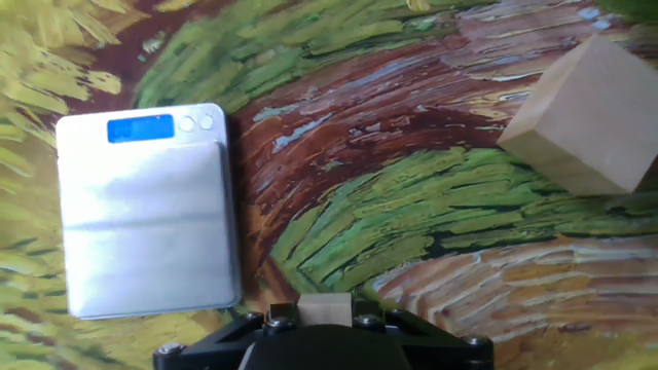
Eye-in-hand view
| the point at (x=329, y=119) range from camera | 295 mm |
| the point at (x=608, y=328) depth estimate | 284 mm |
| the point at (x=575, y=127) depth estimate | 231 mm |
